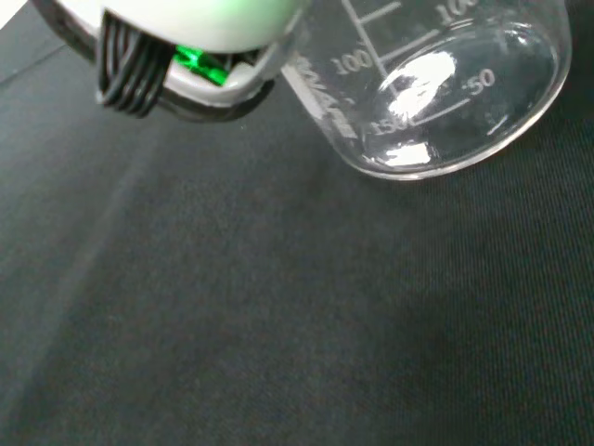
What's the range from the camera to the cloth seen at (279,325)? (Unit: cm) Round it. 13 cm
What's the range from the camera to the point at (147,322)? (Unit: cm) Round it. 16 cm
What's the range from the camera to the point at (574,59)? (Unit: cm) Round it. 14 cm
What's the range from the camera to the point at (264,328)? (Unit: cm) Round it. 14 cm
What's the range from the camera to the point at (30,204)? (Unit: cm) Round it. 27 cm
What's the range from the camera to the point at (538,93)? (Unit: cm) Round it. 13 cm
